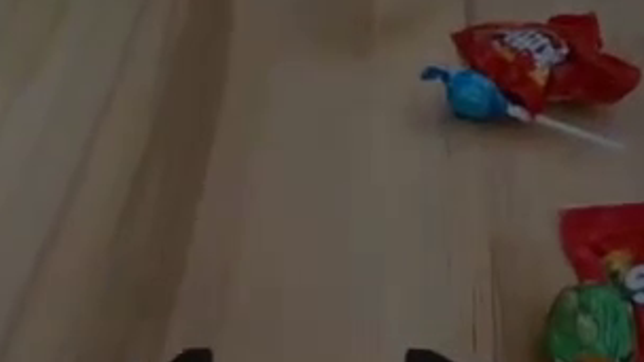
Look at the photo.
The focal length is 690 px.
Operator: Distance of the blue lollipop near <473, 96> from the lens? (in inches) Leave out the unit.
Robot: 12.0
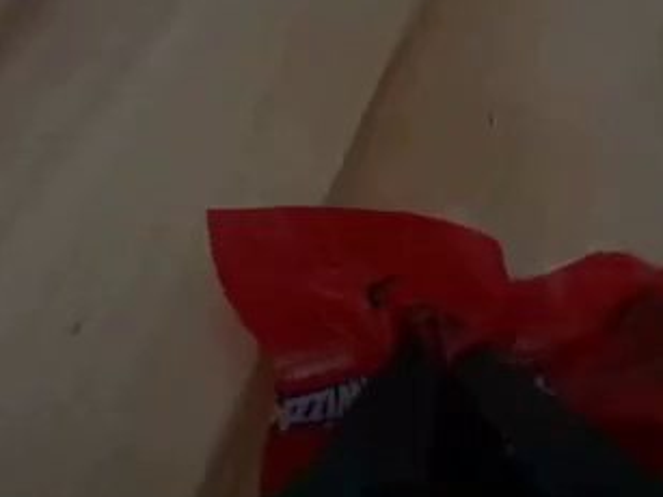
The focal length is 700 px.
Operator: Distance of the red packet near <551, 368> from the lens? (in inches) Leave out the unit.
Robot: 4.2
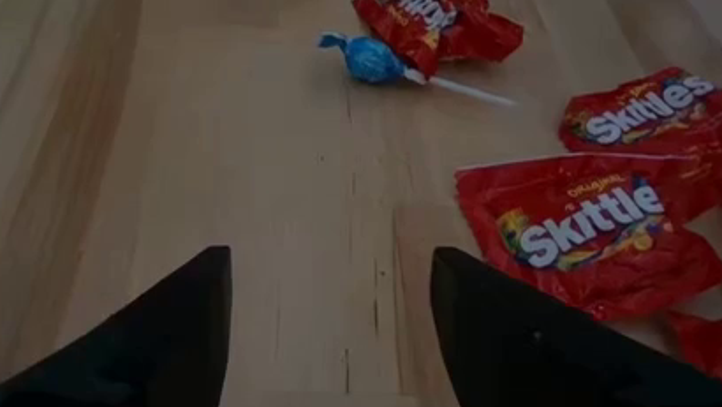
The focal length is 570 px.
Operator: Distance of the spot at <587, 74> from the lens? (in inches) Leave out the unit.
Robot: 11.3
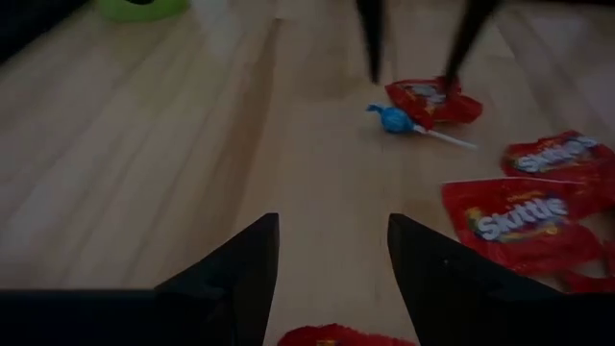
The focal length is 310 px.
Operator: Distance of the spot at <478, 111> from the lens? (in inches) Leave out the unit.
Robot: 9.9
